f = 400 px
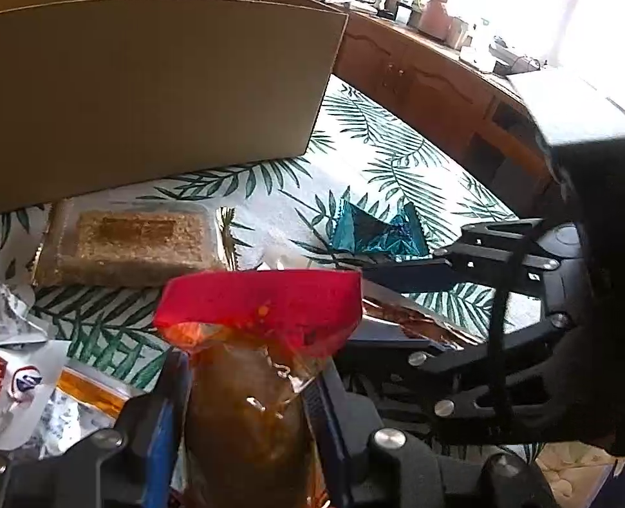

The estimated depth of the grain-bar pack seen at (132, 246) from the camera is 17.7 cm.
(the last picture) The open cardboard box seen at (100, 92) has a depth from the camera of 17.5 cm.
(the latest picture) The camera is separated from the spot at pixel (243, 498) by 8.5 cm.
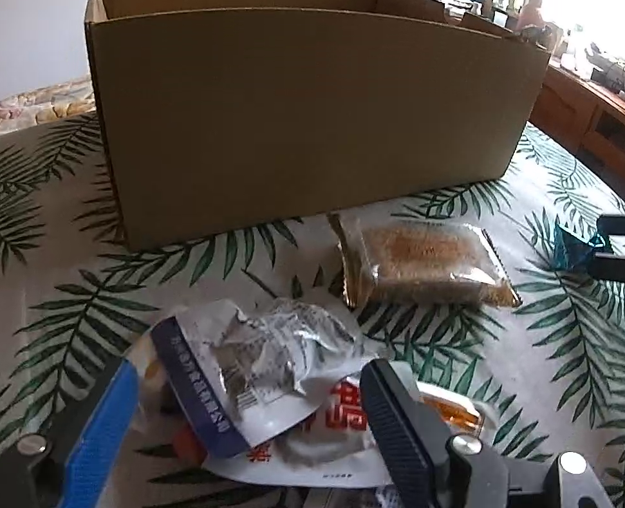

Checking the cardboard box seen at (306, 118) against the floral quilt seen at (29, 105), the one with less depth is the cardboard box.
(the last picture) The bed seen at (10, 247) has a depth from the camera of 18.4 cm.
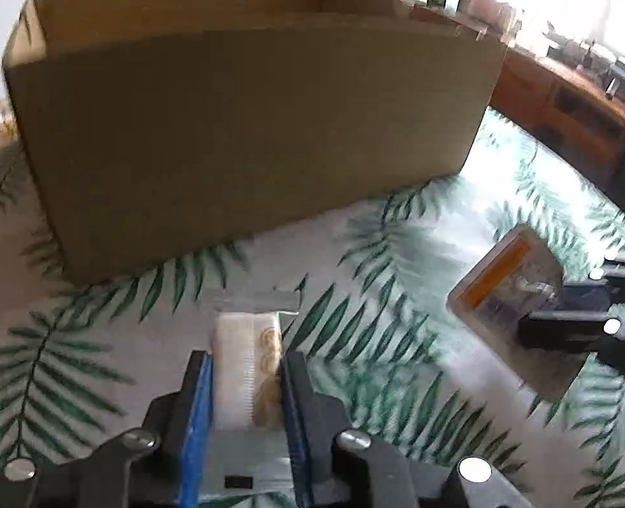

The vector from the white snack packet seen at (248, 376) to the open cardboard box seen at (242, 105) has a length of 11.2 cm.
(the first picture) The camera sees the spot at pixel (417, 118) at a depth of 140.2 cm.
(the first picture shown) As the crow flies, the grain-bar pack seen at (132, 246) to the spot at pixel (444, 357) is 15.0 cm.
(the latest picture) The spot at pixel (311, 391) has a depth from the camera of 9.9 cm.
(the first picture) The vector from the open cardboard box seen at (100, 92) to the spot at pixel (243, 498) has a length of 19.9 cm.
